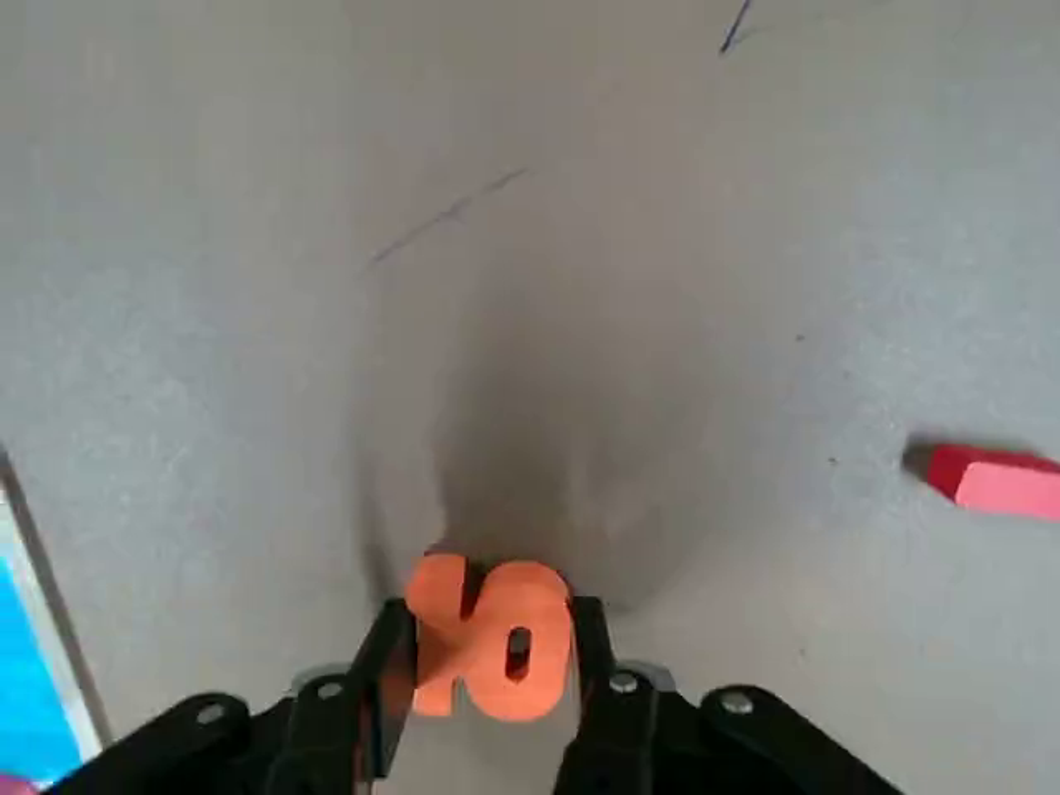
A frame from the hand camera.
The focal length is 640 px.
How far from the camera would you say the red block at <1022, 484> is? 149 millimeters
